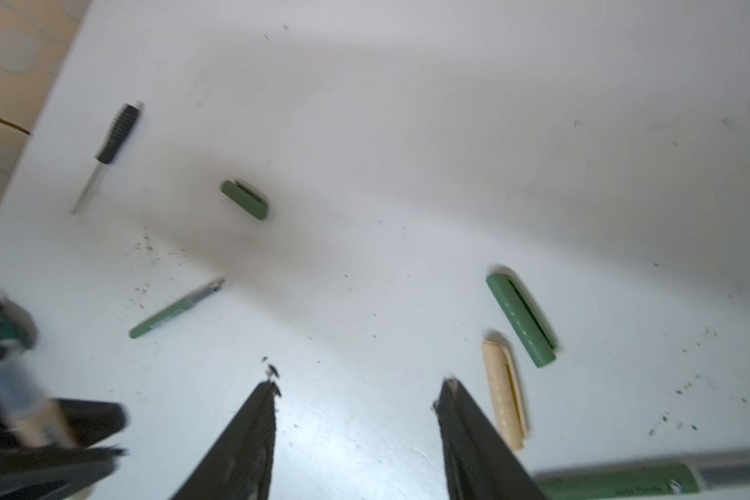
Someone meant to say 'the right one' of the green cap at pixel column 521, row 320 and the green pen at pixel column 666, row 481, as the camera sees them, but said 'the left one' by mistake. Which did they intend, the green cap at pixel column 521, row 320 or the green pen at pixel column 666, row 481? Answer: The green pen
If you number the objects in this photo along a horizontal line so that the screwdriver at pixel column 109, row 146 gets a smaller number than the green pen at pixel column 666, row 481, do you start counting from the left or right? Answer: Left
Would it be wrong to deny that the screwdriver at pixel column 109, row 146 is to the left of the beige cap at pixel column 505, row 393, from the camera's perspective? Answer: Yes
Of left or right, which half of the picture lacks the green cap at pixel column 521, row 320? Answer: Left
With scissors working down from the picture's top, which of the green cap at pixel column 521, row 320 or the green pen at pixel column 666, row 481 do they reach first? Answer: The green cap
